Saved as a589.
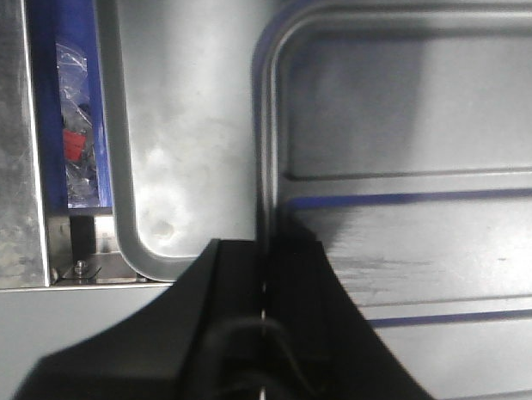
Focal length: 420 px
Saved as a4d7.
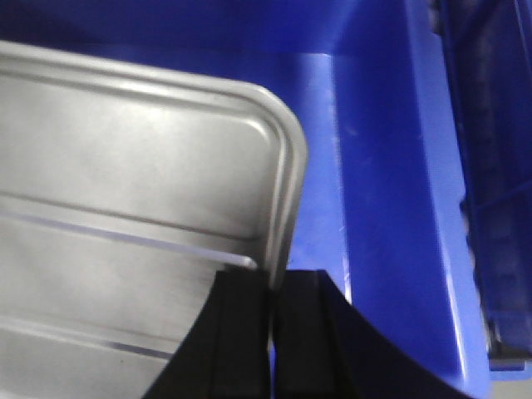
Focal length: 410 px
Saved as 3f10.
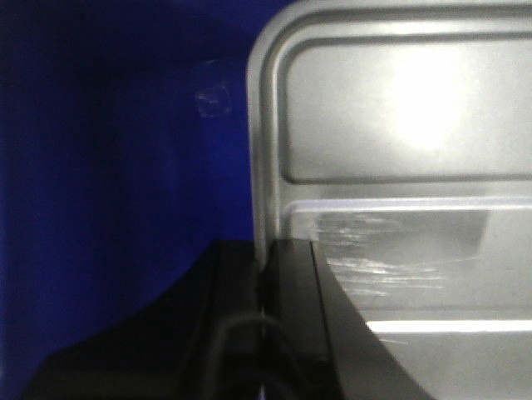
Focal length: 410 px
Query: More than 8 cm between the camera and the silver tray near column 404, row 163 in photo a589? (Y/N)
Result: Y.
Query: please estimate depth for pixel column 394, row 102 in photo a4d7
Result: 32.5 cm.
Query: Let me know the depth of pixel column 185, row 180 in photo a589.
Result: 27.5 cm.
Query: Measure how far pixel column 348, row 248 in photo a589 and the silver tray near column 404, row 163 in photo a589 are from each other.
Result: 3.0 cm.
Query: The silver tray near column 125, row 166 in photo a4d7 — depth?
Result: 12.7 cm.
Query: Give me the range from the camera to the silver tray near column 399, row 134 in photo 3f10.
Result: 11.3 cm.
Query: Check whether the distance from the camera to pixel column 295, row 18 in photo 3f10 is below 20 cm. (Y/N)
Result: Y.
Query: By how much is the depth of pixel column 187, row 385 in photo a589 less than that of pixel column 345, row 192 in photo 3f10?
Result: 5.6 cm.
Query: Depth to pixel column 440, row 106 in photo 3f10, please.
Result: 11.1 cm.
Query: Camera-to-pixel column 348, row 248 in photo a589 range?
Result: 13.1 cm.
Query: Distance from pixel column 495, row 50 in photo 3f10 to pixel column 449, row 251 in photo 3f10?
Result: 6.0 cm.
